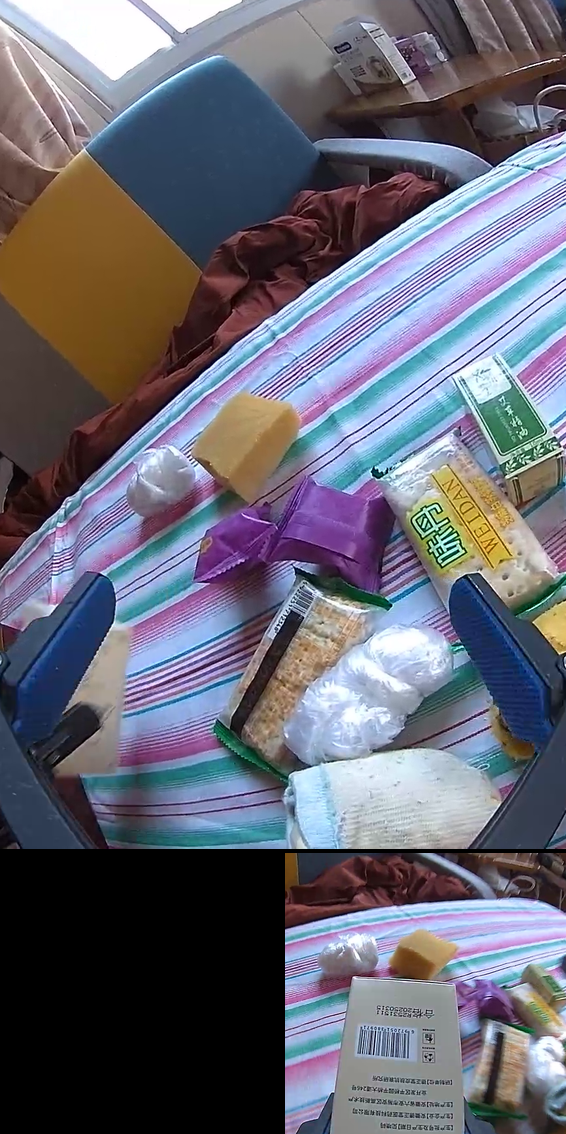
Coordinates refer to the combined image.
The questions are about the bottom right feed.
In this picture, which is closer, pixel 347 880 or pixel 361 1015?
pixel 361 1015

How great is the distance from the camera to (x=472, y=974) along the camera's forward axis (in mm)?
345

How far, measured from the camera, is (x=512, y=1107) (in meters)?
0.193

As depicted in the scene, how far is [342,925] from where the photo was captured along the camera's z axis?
360 mm

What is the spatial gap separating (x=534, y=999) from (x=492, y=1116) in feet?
0.559

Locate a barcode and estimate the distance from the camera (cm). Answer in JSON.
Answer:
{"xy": [386, 1043], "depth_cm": 10.0}

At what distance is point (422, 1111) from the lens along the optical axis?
0.280 ft

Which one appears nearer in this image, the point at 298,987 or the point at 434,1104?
the point at 434,1104

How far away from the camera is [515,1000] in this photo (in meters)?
0.304

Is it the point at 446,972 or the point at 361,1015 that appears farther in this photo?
the point at 446,972

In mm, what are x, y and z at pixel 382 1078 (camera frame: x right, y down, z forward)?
(-16, 31, 91)

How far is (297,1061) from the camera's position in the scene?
0.645ft

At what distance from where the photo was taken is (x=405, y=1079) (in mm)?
92

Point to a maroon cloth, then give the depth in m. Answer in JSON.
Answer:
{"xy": [339, 892], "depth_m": 0.474}

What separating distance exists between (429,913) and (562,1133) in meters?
0.388

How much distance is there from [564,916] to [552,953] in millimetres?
327

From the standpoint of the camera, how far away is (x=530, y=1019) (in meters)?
0.290

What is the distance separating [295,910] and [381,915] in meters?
0.139

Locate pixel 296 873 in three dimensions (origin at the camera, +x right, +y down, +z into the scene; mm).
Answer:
(-405, -412, 704)
